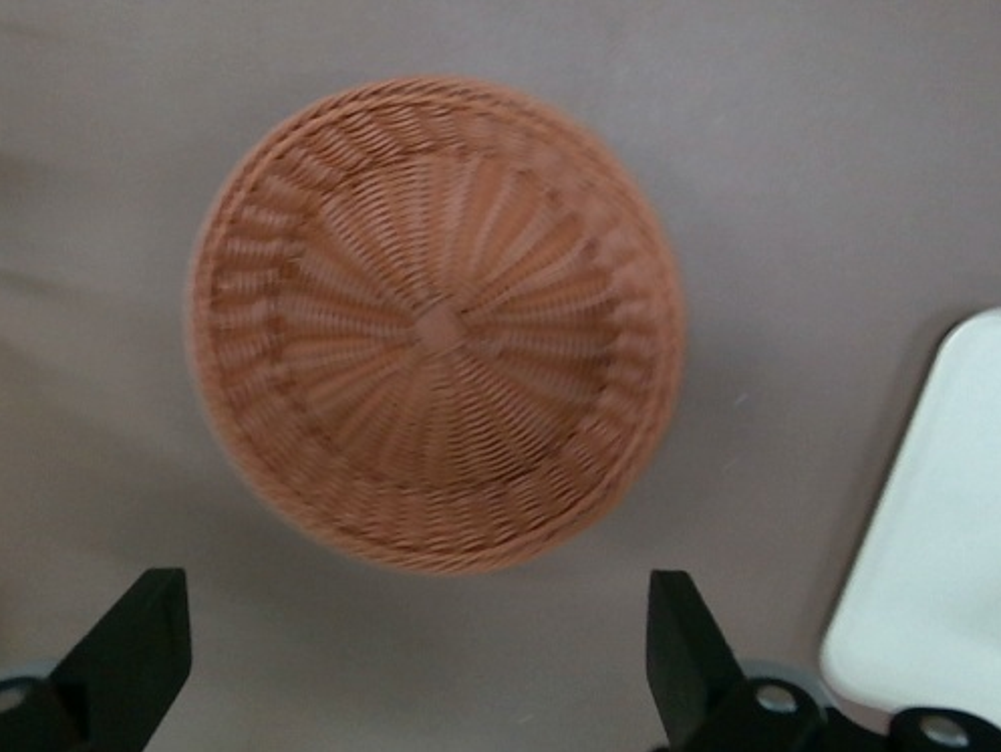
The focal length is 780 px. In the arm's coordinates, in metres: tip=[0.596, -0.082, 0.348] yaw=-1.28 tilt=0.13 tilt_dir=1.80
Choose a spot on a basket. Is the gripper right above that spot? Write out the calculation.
Basket: at (438, 321)
Spot straight below the gripper: (531, 331)
Error right in the image ≈ -0.059 m
Error up in the image ≈ 0.006 m
Image right, in the arm's axes = (cos(yaw), sin(yaw)) = (cos(-1.28), sin(-1.28)) = (0.287, -0.958)
Image up, in the arm's axes = (-sin(yaw), cos(yaw)) = (0.958, 0.287)
Move = error right × image right + error up × image up = -0.059 × (0.287, -0.958) + 0.006 × (0.958, 0.287) = (-0.011, 0.058) m
New position = tip + move = (0.596, -0.082) + (-0.011, 0.058) = (0.585, -0.024) m
Distance to move = √((-0.011)² + 0.058²) = 0.059 m
Lined up (within 0.02 m)? 0.059 ≥ 0.02, so no
